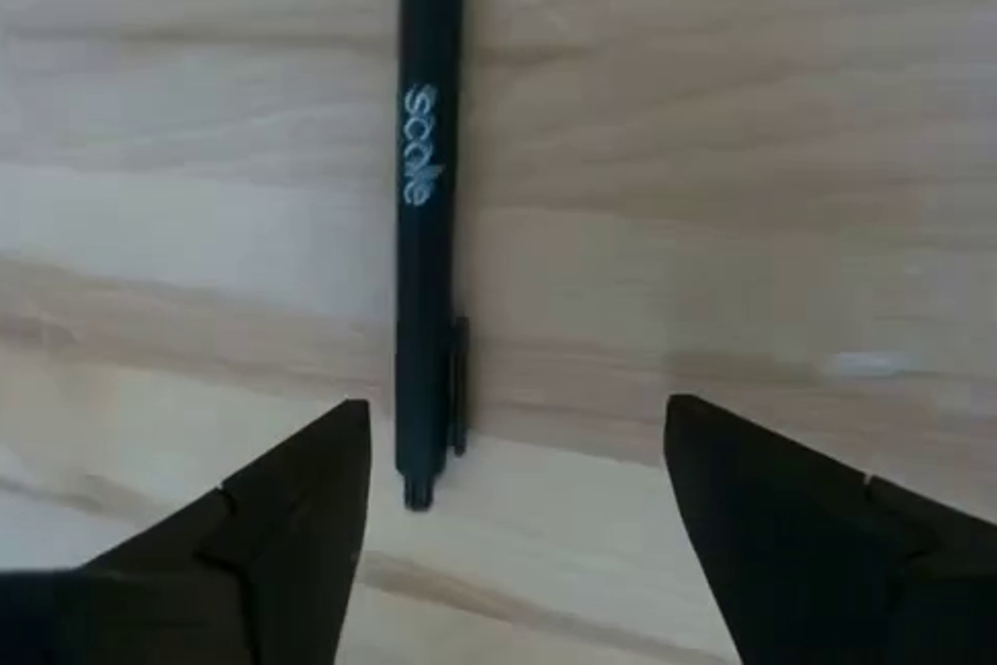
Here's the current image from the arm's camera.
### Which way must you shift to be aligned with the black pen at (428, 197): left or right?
Left.

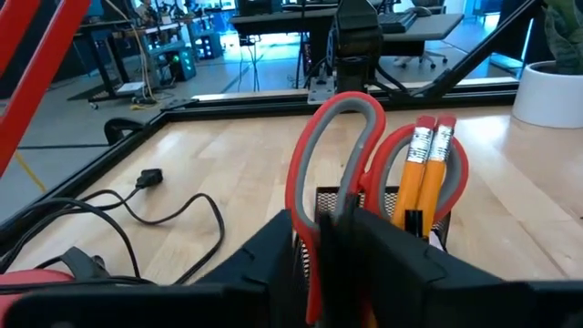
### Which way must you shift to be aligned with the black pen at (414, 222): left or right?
Right.

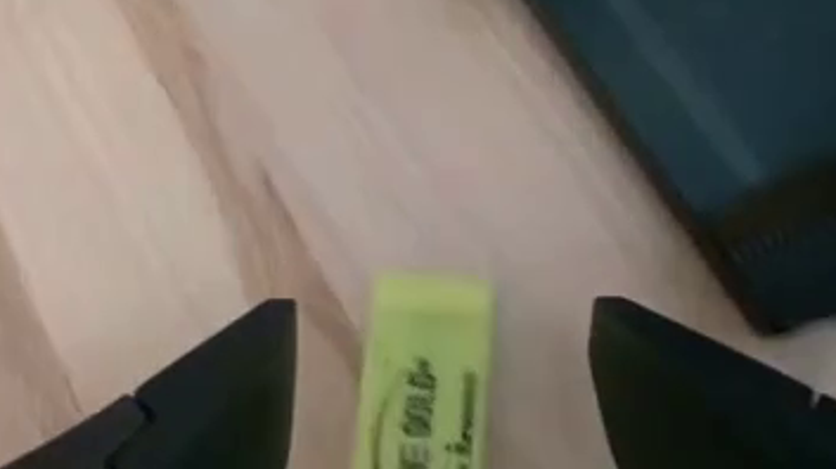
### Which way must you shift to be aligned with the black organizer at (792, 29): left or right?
Right.

